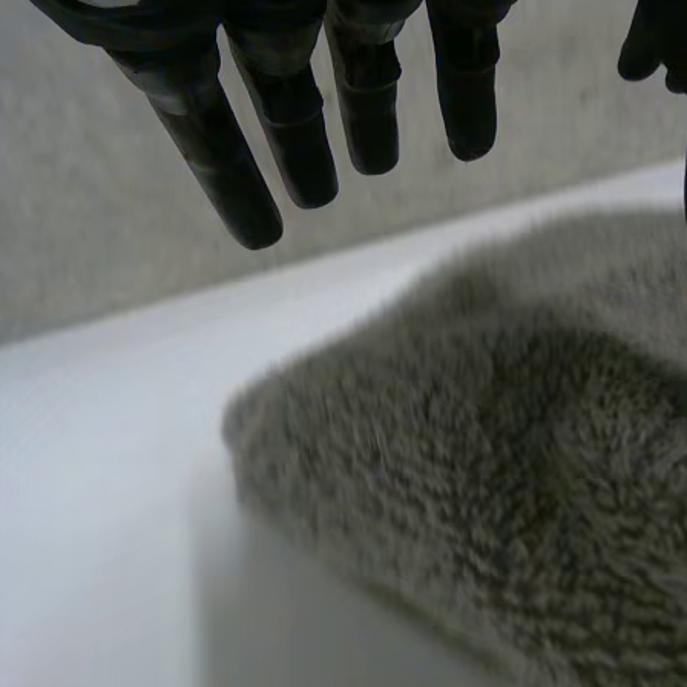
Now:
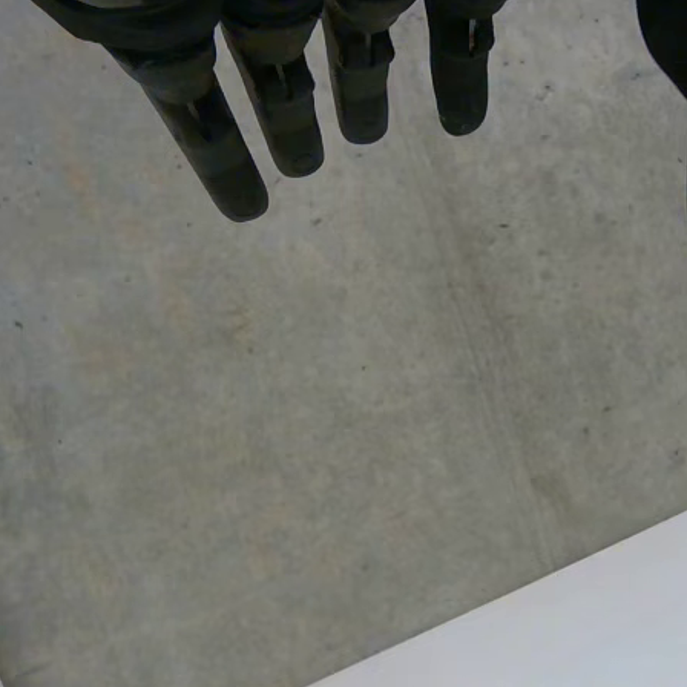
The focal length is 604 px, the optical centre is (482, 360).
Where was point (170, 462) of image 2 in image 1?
out of view
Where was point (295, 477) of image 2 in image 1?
out of view
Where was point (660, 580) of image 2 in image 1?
[393, 271]
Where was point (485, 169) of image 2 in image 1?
out of view
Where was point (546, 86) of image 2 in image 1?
out of view
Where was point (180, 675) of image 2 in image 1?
out of view
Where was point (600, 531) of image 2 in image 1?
[341, 229]
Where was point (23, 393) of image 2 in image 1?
out of view
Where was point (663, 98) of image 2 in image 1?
out of view
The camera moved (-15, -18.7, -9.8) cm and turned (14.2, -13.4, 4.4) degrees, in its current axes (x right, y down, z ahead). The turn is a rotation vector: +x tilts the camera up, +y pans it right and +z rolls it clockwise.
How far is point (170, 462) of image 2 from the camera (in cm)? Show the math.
In image 1: out of view, so can't triangulate
Depth by eye ≈ 63.2 cm
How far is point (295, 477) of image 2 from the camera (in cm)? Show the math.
In image 1: out of view, so can't triangulate
Depth by eye ≈ 66.6 cm
